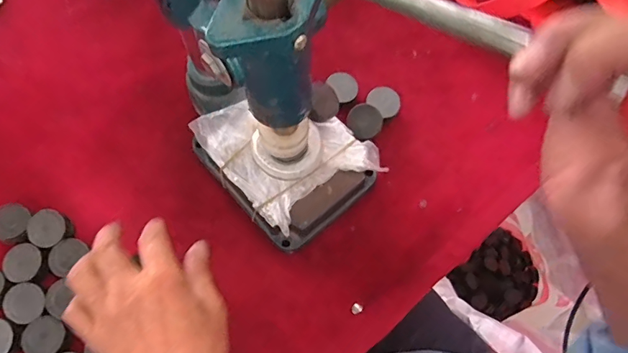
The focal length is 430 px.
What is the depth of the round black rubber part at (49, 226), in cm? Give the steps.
Edge pixels: (25, 230), (72, 230)
Physical size ≈ 4.1 cm
Size in the image = 72 - 25 = 47 px
Distance from the camera = focal length × physical size / size in the image = 430 × 4.1 / 47 = 37.5 cm
